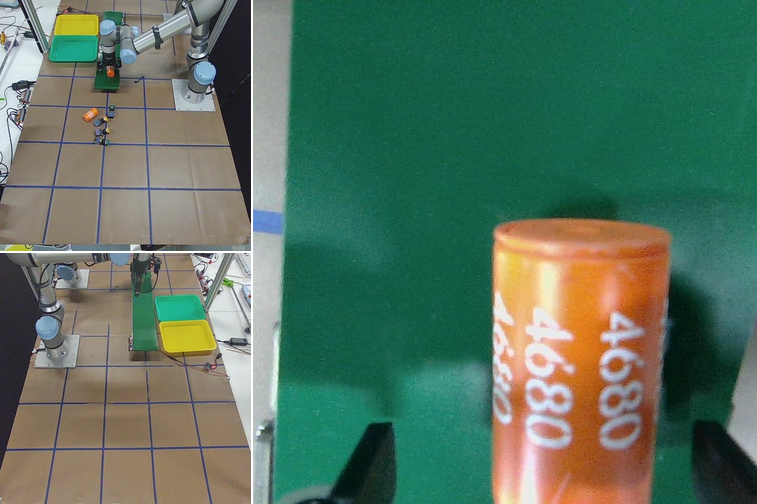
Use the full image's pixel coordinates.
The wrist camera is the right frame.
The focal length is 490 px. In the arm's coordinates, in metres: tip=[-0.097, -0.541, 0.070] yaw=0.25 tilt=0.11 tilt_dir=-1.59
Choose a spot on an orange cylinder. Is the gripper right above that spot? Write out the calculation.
Orange cylinder: pixel (580, 357)
Going straight down, the gripper lands at: (545, 426)
Error right in the picture ≈ 0.007 m
Error up in the picture ≈ 0.042 m
Picture right, in the arm's axes = (cos(yaw), sin(yaw)) = (cos(0.25), sin(0.25)) = (0.969, 0.247)
Picture up, in the arm's axes = (-sin(yaw), cos(yaw)) = (-0.247, 0.969)
Move = error right × picture right + error up × picture up = 0.007 × (0.969, 0.247) + 0.042 × (-0.247, 0.969) = (-0.004, 0.042) m
Goal = tip + move = (-0.097, -0.541) + (-0.004, 0.042) = (-0.101, -0.499) m
Distance to move = √((-0.004)² + 0.042²) = 0.042 m
Lined up (within 0.02 m)? 0.042 ≥ 0.02, so no
